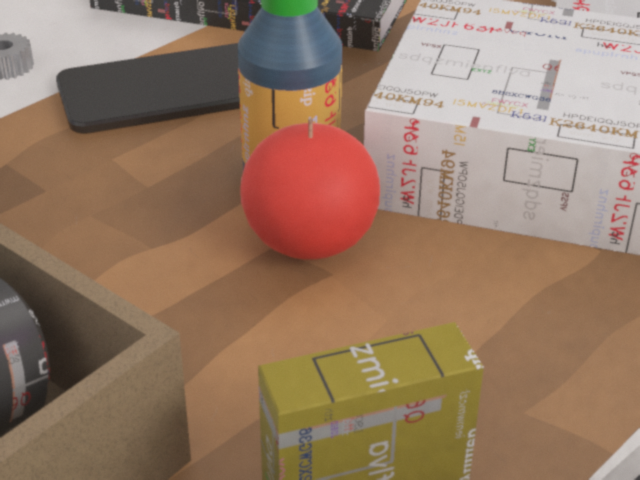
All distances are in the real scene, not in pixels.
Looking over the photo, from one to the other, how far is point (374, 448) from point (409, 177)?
222 mm

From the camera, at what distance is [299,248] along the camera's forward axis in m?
0.581

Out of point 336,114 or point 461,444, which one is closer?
point 461,444

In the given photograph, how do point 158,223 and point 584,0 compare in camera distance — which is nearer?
point 158,223

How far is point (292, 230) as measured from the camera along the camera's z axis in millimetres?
573

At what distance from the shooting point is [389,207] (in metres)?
0.642

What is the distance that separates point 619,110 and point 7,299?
0.333 meters

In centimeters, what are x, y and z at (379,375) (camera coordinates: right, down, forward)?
(2.2, 5.0, 42.5)

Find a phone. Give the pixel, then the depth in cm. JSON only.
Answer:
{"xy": [150, 89], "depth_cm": 73.5}

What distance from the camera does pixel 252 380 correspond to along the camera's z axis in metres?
0.538

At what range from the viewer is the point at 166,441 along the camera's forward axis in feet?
1.565

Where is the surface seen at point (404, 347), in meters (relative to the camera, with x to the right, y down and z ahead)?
(0.032, 0.041, 0.437)

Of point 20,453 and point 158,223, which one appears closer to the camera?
point 20,453

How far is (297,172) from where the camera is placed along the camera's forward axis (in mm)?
567

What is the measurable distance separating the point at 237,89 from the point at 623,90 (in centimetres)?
24.6

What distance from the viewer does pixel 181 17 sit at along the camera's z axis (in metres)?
0.825

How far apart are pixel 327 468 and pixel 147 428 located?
0.256 feet

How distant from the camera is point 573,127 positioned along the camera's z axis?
1.953 feet
